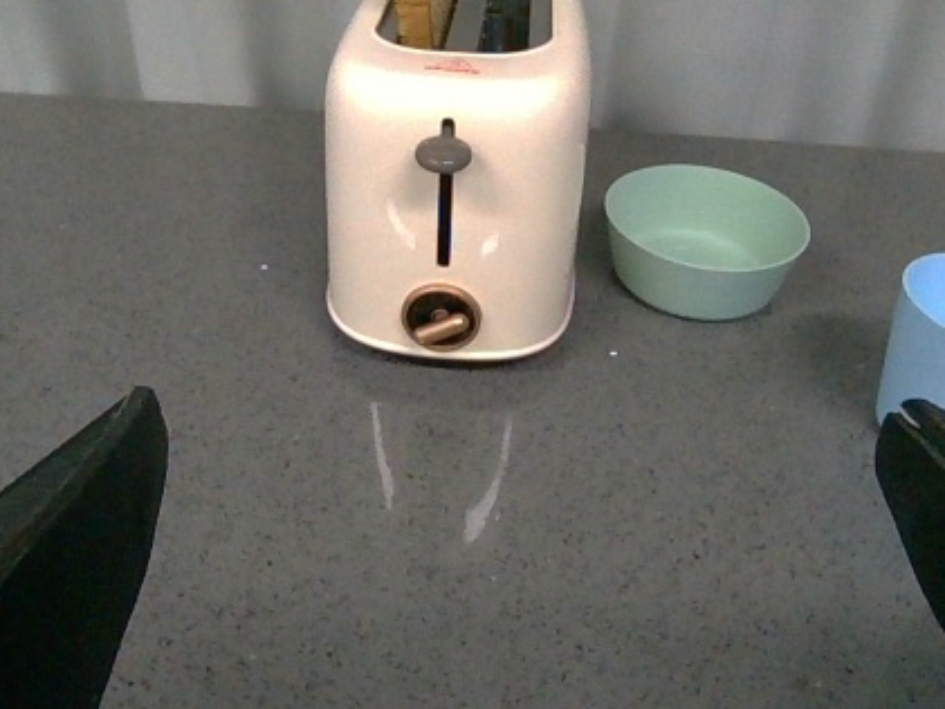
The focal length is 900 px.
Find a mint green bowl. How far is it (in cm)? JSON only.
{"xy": [705, 238], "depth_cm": 58.7}
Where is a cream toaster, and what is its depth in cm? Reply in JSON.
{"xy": [452, 171], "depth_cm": 38.1}
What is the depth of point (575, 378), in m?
0.473
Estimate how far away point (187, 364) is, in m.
0.475
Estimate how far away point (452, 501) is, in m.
0.399
